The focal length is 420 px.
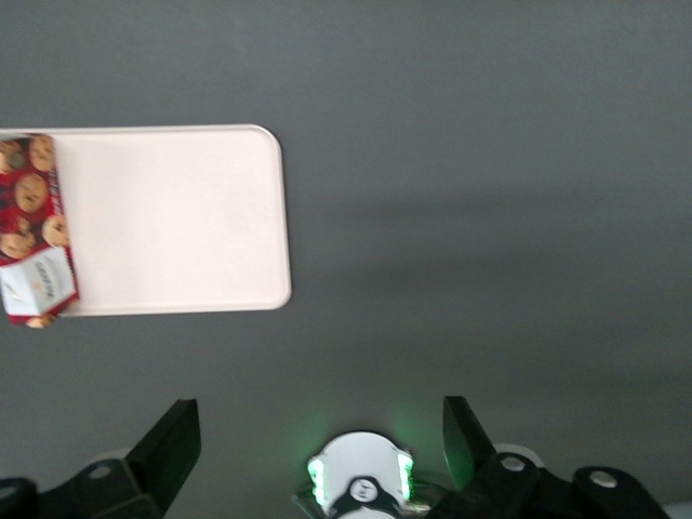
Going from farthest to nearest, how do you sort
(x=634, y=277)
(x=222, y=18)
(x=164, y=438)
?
(x=634, y=277), (x=222, y=18), (x=164, y=438)

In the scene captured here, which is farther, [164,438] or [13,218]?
[13,218]

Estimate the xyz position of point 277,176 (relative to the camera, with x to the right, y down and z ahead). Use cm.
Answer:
(-8.5, -10.5, 49.7)

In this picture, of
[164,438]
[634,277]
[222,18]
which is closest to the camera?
[164,438]

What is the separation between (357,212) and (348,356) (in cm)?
21.3

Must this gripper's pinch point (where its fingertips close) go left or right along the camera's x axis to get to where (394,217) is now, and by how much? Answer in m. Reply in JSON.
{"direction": "right", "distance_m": 0.068}

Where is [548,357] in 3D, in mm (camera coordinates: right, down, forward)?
(291, 134, 608)

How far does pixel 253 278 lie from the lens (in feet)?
1.80

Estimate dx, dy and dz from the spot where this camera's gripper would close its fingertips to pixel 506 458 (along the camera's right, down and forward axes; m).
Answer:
(0.052, -0.004, -0.058)

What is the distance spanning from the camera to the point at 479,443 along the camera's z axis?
0.12 metres

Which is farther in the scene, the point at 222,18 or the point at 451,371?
the point at 451,371

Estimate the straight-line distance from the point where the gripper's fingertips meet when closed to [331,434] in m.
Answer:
0.53

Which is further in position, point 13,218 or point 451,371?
point 451,371

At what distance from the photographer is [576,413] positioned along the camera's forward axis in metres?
0.64

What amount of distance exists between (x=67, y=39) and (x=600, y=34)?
1.859 ft

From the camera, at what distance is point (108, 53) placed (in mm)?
449

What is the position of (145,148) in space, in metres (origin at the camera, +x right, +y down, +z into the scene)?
(-0.233, -0.134, 0.478)

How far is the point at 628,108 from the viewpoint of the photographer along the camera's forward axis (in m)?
0.48

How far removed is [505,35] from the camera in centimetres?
44.5

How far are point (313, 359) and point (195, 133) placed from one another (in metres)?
0.34

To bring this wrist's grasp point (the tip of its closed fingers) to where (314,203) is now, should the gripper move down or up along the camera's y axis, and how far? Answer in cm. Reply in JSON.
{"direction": "up", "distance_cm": 12.8}

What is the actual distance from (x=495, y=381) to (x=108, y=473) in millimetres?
596

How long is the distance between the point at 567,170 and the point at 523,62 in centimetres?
13.9

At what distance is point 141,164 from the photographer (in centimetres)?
48.5

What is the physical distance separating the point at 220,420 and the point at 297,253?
29.6cm

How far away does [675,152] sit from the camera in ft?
1.65

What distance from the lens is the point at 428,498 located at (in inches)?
27.05
